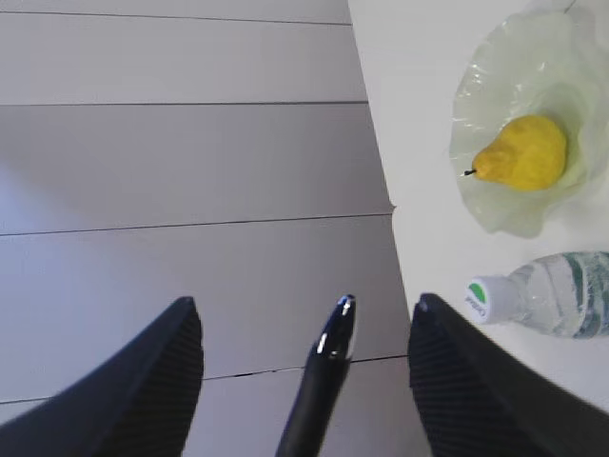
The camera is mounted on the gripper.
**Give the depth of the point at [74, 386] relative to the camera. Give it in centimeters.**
7.9 cm, roughly.

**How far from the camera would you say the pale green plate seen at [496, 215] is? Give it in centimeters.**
51.4 cm or so.

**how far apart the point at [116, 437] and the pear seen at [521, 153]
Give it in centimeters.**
They're about 46.3 cm apart.

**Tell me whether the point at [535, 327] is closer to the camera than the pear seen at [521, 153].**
Yep.

